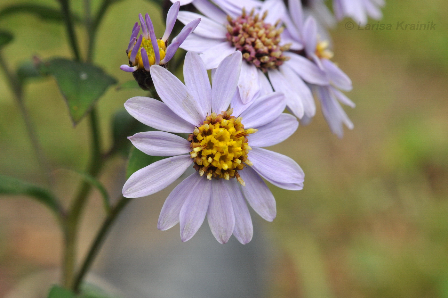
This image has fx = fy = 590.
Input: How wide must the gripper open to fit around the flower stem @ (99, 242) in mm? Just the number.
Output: 2
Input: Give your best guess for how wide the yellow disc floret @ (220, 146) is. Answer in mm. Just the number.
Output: 12
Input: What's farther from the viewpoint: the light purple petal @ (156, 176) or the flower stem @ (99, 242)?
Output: flower stem
